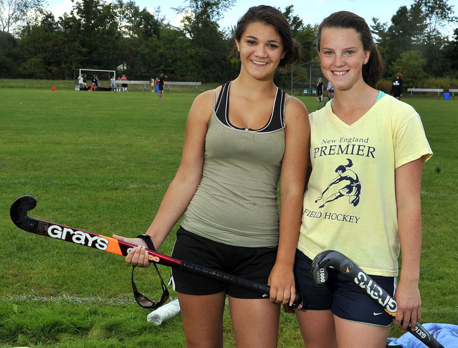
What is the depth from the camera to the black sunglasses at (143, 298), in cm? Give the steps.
Edge pixels: (154, 264), (154, 309)
Real size across the view ≈ 23.3 cm
Size in pixels = 309 - 264 = 45 px
Focal length ≈ 510 px
Depth = focal length × real size / size in pixels = 510 × 23.3 / 45 = 264.1 cm
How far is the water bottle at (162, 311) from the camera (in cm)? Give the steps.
Edge pixels: (147, 321), (179, 304)
Real size across the view ≈ 27.5 cm
Size in pixels = √((179 - 147)² + (321 - 304)²) = 36 px
Depth = focal length × real size / size in pixels = 510 × 27.5 / 36 = 389.6 cm
